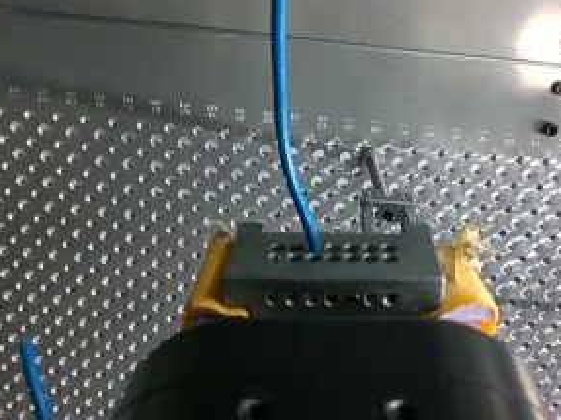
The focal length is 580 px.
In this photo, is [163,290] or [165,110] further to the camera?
[163,290]

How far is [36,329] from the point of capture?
19.82 inches

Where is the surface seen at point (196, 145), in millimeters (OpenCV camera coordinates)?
(-62, -47, 440)

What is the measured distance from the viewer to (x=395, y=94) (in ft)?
1.370

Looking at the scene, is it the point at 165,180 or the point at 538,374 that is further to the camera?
the point at 538,374

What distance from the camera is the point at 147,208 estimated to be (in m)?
0.460

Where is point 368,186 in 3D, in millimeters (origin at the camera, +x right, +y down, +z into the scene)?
(67, -18, 444)

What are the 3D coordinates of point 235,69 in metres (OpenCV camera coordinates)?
(-0.031, -0.099, 0.419)

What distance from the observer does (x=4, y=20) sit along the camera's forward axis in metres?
0.417

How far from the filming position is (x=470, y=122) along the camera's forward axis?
1.382 ft

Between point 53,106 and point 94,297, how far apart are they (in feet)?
0.510

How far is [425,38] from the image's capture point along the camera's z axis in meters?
0.403

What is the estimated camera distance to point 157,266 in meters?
0.478

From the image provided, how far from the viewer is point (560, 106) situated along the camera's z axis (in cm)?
41.3

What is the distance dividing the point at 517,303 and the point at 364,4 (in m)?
0.268

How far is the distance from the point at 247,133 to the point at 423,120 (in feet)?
0.425

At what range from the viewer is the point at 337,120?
42.7 cm

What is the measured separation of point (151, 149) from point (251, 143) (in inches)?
2.89

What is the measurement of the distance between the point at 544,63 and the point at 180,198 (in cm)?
28.4

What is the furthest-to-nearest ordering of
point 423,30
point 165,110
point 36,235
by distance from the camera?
1. point 36,235
2. point 165,110
3. point 423,30

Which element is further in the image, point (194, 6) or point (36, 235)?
point (36, 235)

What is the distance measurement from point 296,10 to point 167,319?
10.47 inches

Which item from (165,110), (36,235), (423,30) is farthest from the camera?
(36,235)
